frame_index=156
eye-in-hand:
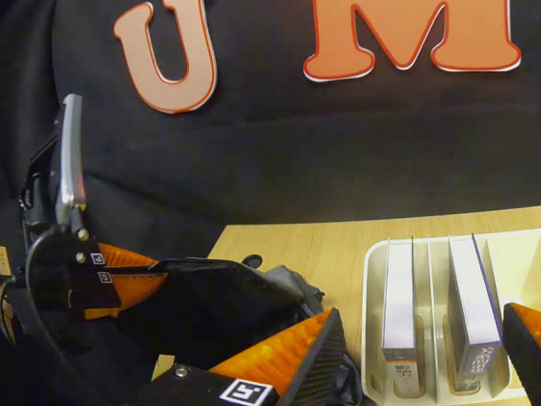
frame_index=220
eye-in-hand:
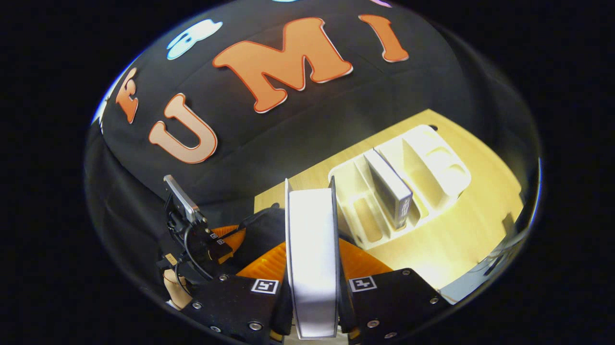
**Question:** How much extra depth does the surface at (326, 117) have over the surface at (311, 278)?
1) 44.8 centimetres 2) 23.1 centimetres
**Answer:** 1)

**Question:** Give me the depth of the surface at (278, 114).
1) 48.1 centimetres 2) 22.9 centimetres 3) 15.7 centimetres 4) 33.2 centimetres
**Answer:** 1)

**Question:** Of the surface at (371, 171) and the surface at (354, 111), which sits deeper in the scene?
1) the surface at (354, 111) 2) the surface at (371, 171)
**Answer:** 1)

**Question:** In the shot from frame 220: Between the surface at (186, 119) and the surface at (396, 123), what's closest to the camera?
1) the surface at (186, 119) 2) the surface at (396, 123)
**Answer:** 1)

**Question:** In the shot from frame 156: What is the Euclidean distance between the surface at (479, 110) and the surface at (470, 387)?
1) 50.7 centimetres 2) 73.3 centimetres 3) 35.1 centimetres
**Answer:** 1)

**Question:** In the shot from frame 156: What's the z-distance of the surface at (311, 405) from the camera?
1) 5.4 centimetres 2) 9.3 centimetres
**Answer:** 2)

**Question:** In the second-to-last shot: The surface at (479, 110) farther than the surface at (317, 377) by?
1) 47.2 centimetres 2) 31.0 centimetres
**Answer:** 2)

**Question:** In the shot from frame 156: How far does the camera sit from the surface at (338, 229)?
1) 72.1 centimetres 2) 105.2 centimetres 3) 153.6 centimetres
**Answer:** 1)

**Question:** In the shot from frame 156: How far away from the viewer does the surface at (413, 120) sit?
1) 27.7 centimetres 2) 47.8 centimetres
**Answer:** 2)

